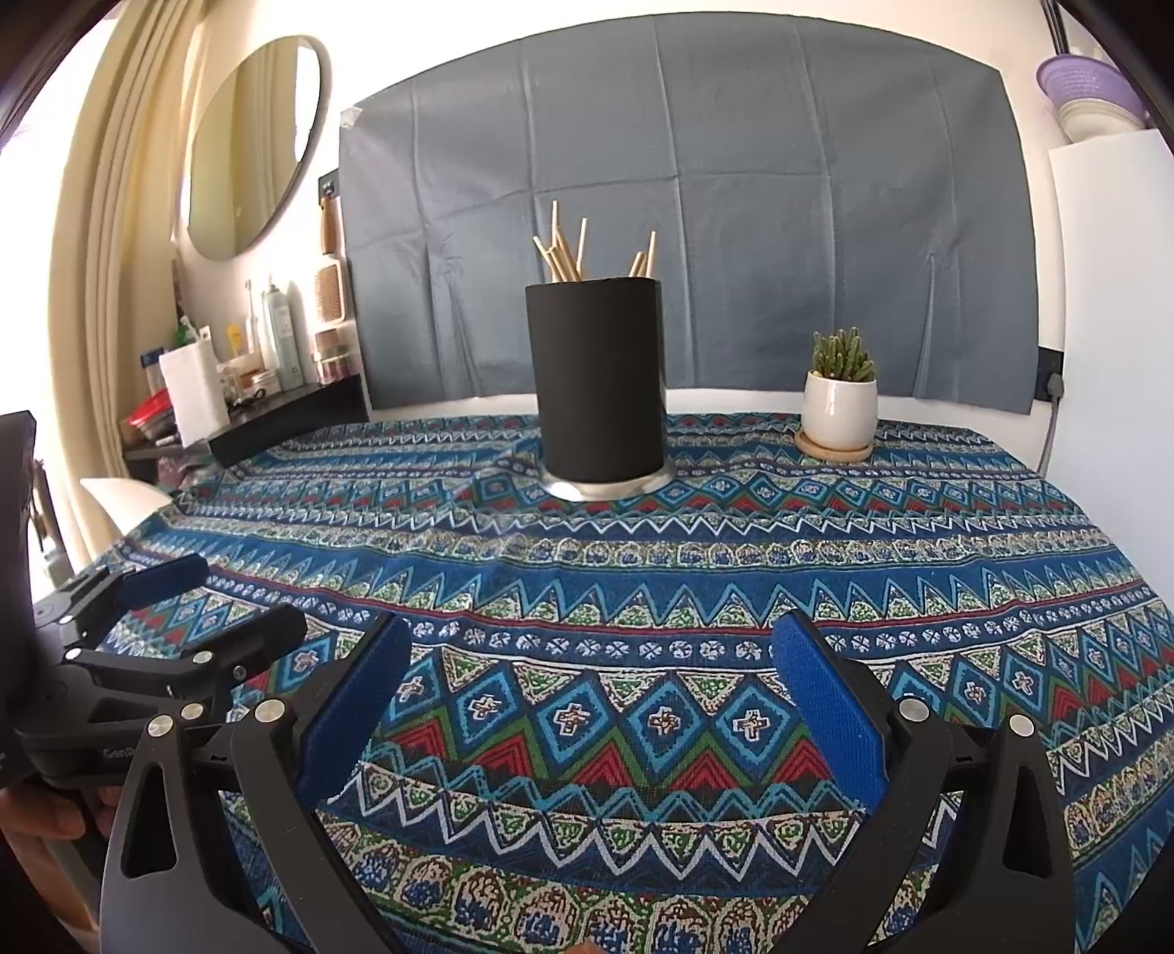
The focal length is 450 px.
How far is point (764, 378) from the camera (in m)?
0.589
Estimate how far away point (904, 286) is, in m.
0.470
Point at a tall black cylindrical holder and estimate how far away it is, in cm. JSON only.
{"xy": [596, 336], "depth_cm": 30.5}
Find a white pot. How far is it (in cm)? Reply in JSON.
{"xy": [837, 409], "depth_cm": 36.5}
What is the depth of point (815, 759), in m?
0.129
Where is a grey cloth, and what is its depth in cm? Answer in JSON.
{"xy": [817, 173], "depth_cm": 44.1}
